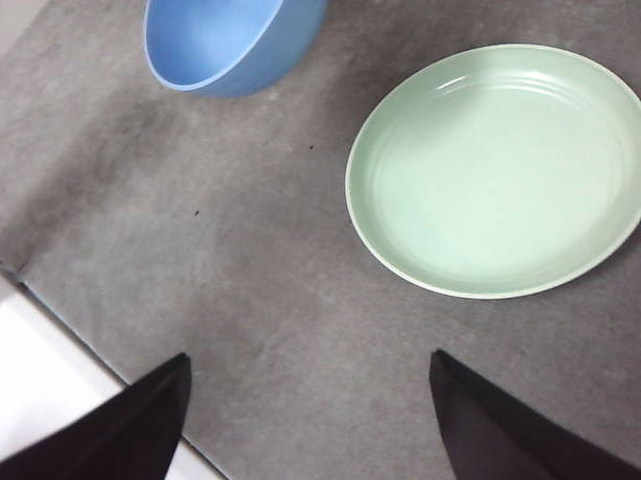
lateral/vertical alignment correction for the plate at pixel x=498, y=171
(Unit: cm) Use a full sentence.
Aligning the claw with the plate at pixel x=498, y=171 in the gripper's frame takes 13.6 centimeters right and 0.2 centimeters up.
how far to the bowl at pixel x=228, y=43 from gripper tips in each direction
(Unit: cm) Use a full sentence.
The three-part move needed to put the fingertips on the bowl at pixel x=228, y=43 is 6.2 centimeters left, 8.8 centimeters up and 29.4 centimeters forward.
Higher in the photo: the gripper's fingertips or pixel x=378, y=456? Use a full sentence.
In the photo, the gripper's fingertips appear higher than pixel x=378, y=456.
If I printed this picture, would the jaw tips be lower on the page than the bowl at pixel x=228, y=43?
Yep.
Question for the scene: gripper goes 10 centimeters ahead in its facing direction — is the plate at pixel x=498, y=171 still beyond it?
yep
